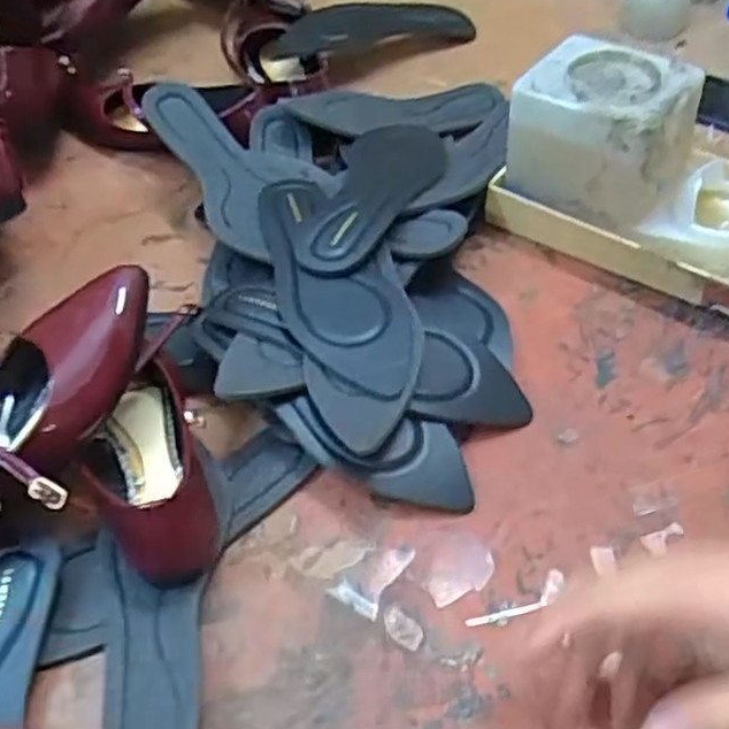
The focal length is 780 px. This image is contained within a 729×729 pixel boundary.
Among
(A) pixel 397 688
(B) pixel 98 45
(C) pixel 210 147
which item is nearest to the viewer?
(A) pixel 397 688

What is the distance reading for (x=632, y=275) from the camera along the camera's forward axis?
0.595 m

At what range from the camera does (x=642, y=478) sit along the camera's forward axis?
0.485 metres

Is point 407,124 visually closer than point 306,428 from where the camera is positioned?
No

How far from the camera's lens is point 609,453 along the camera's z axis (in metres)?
0.500

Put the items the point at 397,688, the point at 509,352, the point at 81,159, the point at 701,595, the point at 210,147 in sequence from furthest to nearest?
the point at 81,159 > the point at 210,147 > the point at 509,352 > the point at 397,688 > the point at 701,595

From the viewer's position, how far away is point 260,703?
408mm

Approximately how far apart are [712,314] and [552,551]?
24.1 centimetres

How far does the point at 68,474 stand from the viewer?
0.445 m

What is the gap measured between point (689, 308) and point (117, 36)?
66.9 cm

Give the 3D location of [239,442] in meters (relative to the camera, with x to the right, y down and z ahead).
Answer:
(-0.083, 0.053, 0.535)

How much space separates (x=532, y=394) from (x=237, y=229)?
25.4 cm

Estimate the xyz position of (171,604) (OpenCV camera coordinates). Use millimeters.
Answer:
(-107, 134, 437)

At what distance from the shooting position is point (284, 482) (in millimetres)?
494

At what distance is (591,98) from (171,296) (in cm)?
34.9

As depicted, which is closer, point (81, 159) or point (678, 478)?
point (678, 478)

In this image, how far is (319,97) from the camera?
27.65 inches

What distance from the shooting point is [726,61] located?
0.804 m

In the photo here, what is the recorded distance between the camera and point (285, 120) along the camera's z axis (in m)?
0.678

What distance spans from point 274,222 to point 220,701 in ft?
1.111

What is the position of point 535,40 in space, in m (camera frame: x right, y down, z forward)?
(0.200, -0.374, 0.928)

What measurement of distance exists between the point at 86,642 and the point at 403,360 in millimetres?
243

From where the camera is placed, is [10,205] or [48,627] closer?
[48,627]
